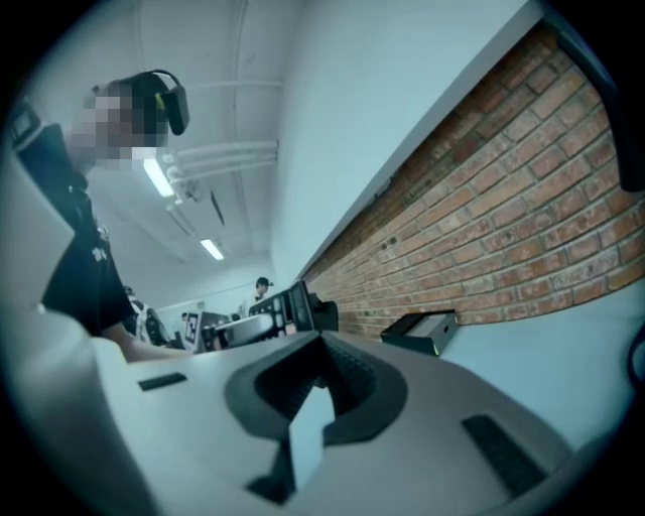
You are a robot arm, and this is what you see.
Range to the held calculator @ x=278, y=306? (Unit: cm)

About 19.3 cm

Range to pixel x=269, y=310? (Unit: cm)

About 20.0 cm

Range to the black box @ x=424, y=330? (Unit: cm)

About 44.2 cm

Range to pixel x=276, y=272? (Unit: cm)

About 415.6 cm

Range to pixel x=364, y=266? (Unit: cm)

About 91.5 cm

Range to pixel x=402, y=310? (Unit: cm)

About 70.1 cm

